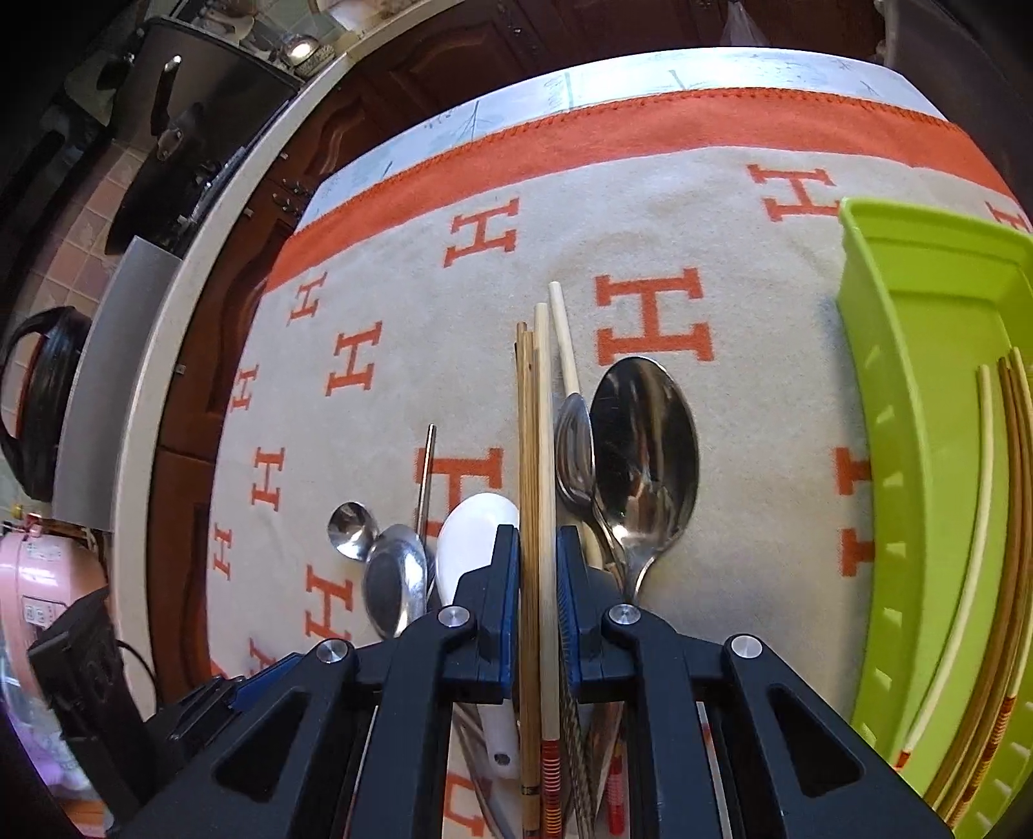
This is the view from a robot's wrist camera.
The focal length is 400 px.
**Question:** What width must the gripper clear to close on the large metal spoon at x=644, y=429, in m? Format: JSON
**Answer:** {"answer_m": 0.033}

**Question:** Estimate the distance between the camera and the large metal spoon at x=644, y=429. (in m) Format: JSON
**Answer:** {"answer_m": 0.117}

